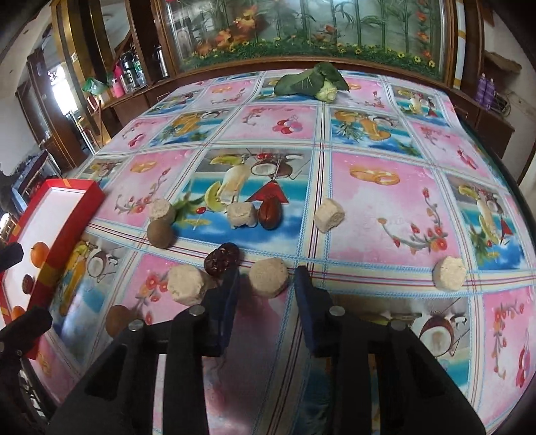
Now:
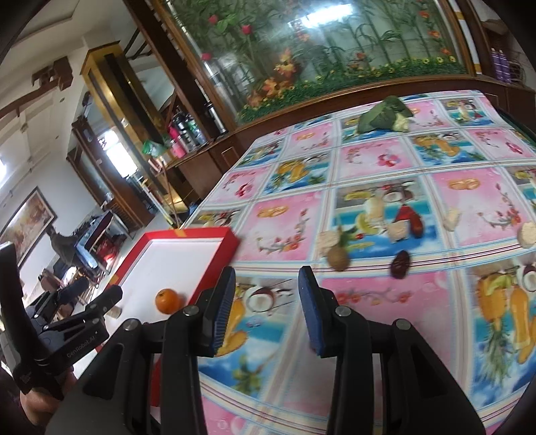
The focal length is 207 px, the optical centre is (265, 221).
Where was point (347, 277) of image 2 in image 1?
[165, 258]
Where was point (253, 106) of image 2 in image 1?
[201, 54]
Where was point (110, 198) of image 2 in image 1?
[48, 136]
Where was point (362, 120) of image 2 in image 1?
[284, 81]
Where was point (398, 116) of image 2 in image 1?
[326, 84]
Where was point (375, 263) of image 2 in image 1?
[199, 249]
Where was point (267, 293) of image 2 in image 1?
[102, 258]
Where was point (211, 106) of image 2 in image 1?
[160, 49]
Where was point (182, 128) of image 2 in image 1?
[126, 67]
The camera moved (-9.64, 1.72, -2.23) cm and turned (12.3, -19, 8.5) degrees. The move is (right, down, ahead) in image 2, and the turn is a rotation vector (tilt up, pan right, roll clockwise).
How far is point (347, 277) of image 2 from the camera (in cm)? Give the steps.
In image 1: (165, 258)
Lens distortion: too large to triangulate
Depth ≈ 17.6 cm
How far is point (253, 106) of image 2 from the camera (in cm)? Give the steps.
In image 1: (201, 54)
Lens distortion: too large to triangulate
Depth ≈ 130.3 cm
